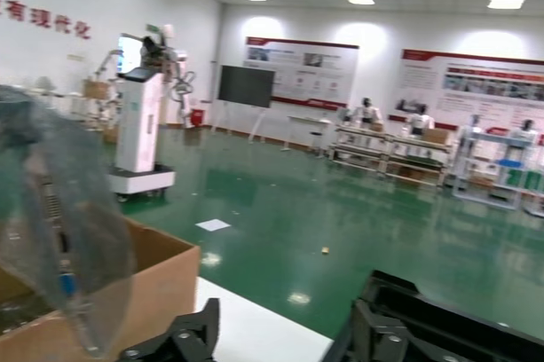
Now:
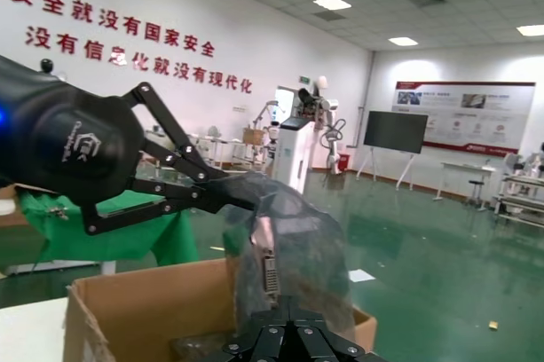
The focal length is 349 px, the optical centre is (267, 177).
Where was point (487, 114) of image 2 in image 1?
[324, 72]
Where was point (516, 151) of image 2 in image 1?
[345, 105]
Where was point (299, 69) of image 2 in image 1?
[146, 16]
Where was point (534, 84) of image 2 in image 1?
[358, 47]
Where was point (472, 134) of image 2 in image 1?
[312, 90]
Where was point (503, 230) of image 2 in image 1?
[336, 173]
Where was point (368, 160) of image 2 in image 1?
[223, 115]
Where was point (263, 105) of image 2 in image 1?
[105, 53]
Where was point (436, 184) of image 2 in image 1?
[284, 136]
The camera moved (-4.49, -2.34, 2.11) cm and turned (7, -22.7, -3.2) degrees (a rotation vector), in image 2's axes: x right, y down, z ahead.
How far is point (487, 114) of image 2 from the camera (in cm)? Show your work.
In image 1: (324, 72)
Lens distortion: small
With the camera's turn undone = (324, 72) rotated by (-7, 22.7, 3.2) degrees = (486, 112)
Shift in y = 112 - 114 = -2 px, too small to triangulate
Estimated depth ≈ 602.2 cm
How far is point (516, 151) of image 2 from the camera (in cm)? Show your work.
In image 1: (345, 105)
Lens distortion: small
With the camera's turn undone = (345, 105) rotated by (-7, 22.7, 3.2) degrees = (514, 149)
Shift in x = 514 - 516 = -2 px, too small to triangulate
Estimated depth ≈ 576.5 cm
